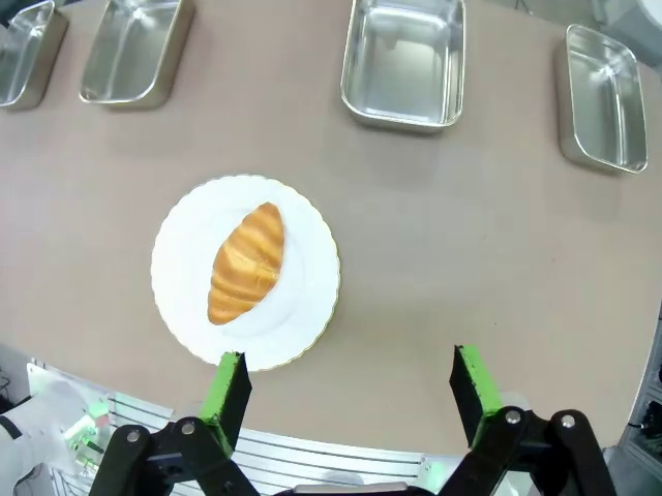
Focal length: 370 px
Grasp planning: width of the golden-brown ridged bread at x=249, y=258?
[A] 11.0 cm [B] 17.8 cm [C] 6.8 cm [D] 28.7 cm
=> C
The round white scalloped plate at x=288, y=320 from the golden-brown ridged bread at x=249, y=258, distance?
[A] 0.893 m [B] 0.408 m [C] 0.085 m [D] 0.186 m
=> C
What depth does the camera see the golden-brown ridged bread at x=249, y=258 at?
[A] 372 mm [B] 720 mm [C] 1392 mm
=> A
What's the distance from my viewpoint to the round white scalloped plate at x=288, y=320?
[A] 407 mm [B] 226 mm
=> A
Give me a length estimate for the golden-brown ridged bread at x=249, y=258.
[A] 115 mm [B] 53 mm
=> A
